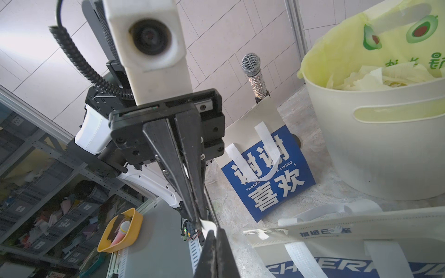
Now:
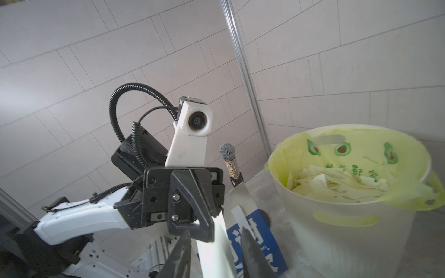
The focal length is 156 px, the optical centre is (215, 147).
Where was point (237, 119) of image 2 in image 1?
[266, 29]
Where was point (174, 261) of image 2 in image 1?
on the gripper
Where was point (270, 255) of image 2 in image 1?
[297, 170]
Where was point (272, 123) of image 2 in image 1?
[314, 25]
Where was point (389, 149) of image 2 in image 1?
out of view
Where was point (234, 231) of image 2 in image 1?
[258, 148]
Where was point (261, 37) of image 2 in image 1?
out of view
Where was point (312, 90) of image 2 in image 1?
out of view
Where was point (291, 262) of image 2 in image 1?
[320, 178]
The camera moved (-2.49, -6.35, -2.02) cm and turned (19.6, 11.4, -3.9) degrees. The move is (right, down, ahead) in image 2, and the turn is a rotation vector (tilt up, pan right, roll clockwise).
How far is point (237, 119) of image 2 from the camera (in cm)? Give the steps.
Match in image 1: (266, 29)
Lens distortion: small, but non-square pixels can throw off triangulation
Depth ≈ 81.9 cm
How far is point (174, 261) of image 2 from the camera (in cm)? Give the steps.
Match in image 1: it moves with the camera, so can't triangulate
Depth ≈ 6.9 cm
